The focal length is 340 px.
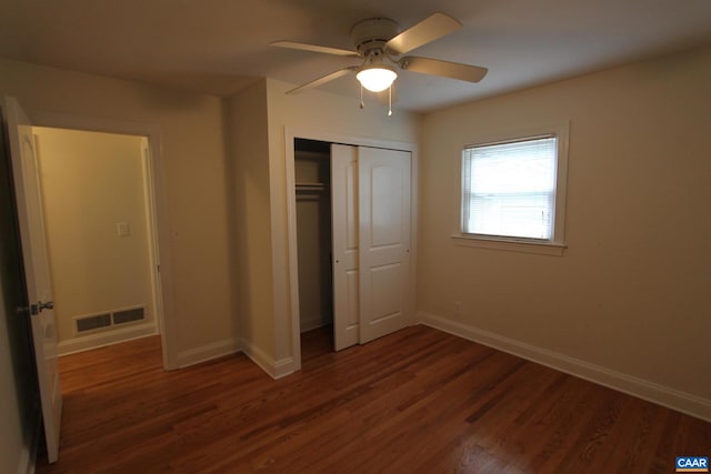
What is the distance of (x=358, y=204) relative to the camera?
330 cm

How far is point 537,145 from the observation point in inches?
116

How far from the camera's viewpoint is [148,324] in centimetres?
376

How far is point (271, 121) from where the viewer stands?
265cm

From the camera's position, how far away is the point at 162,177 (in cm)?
283

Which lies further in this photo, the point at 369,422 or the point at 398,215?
the point at 398,215

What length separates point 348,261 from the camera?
10.9ft

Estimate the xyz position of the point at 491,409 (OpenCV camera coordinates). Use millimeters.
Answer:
(954, 1207, 2385)

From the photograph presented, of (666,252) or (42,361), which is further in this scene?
(666,252)

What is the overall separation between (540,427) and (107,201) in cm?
423

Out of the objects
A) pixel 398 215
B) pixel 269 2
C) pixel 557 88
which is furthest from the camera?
pixel 398 215

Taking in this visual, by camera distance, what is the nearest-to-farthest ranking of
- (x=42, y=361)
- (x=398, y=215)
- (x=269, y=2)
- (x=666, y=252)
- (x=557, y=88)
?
(x=269, y=2) → (x=42, y=361) → (x=666, y=252) → (x=557, y=88) → (x=398, y=215)

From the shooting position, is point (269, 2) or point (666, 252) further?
point (666, 252)

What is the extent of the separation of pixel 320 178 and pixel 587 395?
3.12m

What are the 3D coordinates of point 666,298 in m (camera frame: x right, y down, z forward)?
(2.16, 0.43, 2.37)

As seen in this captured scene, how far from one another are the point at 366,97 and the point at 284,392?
264cm

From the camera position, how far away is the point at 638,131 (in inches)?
94.7

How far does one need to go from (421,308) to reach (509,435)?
1.94m

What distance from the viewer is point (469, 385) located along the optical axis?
2.68m

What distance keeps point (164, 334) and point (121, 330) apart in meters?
1.07

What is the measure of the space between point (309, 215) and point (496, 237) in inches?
78.4

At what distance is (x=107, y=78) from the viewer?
2.55 meters

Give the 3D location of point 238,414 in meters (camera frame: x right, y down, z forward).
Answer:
(-0.81, 1.23, 2.36)
